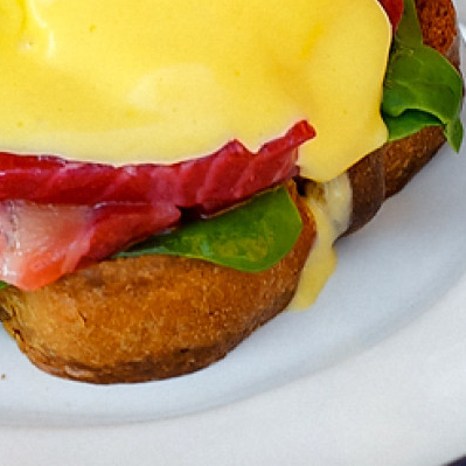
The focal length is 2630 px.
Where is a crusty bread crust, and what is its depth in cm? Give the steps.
Position in the image: (193, 289)
Edge pixels: (49, 371), (457, 54)
Span in pixels = sqrt((457 - 49)^2 + (371 - 54)^2) = 517 px
Real span ≈ 9.4 cm
Distance = focal length * real span / span in pixels = 2630 * 9.4 / 517 = 47.8 cm
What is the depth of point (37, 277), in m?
0.474
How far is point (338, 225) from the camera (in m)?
0.497
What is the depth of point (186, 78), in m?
0.469
